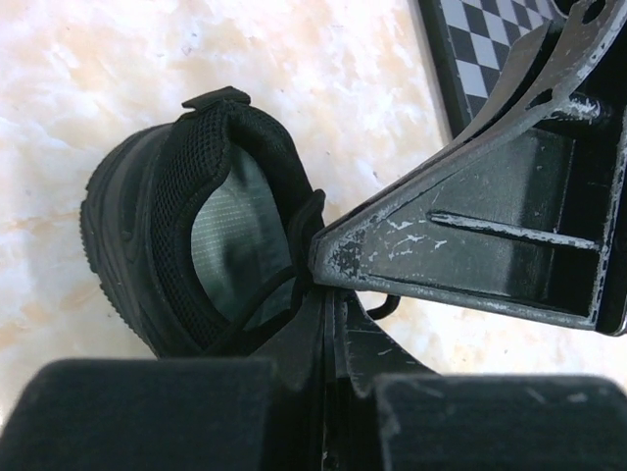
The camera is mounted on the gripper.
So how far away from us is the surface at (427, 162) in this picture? 0.137m
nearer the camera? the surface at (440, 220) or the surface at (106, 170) the surface at (440, 220)
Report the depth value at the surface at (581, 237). 0.121m
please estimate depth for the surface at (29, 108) 0.217m
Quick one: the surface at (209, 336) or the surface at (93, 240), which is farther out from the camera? the surface at (93, 240)
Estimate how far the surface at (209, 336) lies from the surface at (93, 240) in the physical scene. 0.091m
